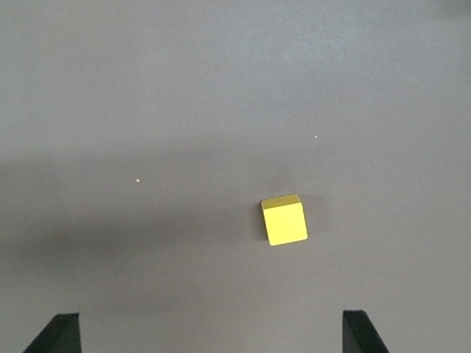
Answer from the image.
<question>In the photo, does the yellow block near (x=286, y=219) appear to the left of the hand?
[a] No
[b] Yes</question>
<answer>a</answer>
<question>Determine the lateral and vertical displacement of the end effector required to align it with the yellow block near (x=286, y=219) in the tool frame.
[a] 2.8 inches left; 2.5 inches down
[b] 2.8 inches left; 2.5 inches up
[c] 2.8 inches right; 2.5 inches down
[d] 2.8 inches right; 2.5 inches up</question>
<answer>c</answer>
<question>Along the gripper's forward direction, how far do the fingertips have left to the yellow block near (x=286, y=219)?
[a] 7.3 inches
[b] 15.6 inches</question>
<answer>b</answer>
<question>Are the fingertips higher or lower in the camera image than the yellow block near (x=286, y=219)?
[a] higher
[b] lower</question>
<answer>b</answer>
